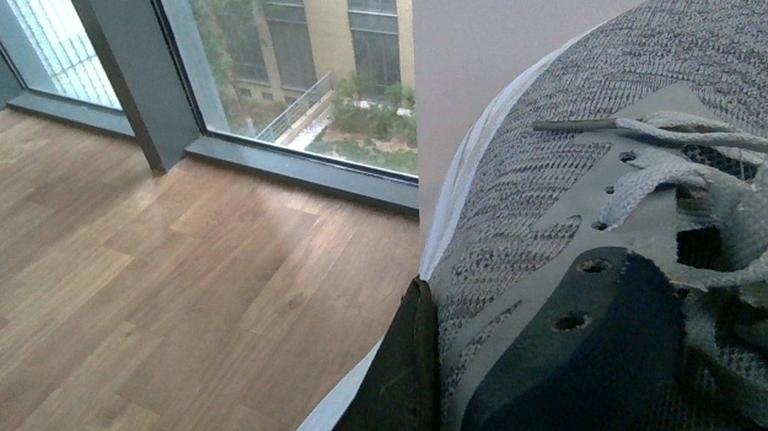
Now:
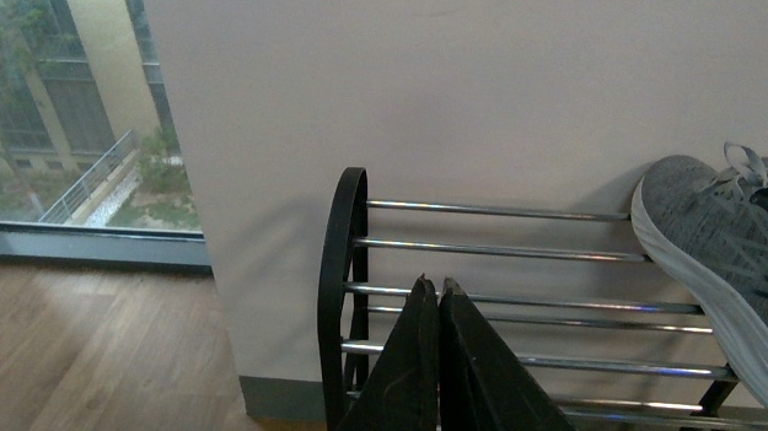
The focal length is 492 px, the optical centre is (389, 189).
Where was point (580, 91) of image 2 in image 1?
out of view
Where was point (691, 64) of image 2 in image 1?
out of view
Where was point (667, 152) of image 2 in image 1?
out of view
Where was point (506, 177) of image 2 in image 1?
hidden
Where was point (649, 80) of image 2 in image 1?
out of view
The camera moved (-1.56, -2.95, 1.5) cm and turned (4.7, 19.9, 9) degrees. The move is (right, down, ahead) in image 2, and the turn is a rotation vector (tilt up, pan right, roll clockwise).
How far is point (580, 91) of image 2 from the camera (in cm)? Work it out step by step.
Same point in image 1: out of view, so can't triangulate
Depth by eye ≈ 44.4 cm
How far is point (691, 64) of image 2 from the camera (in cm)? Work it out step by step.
Same point in image 1: out of view, so can't triangulate
Depth by eye ≈ 42.3 cm
